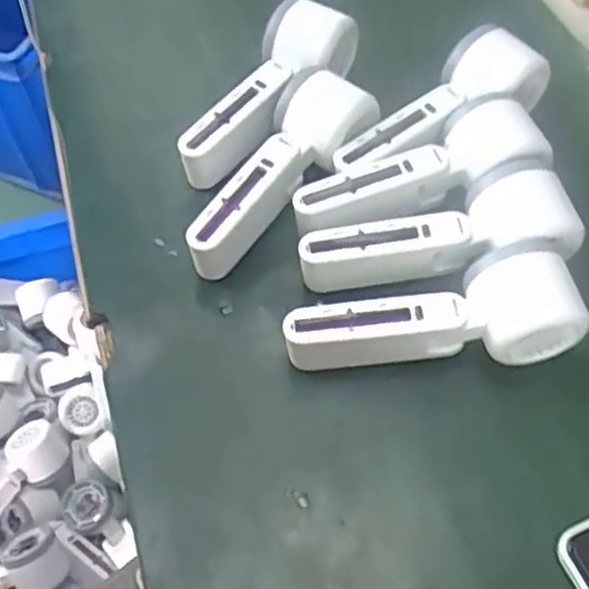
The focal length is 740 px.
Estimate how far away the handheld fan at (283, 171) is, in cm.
49.0
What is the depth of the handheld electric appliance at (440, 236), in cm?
45.4
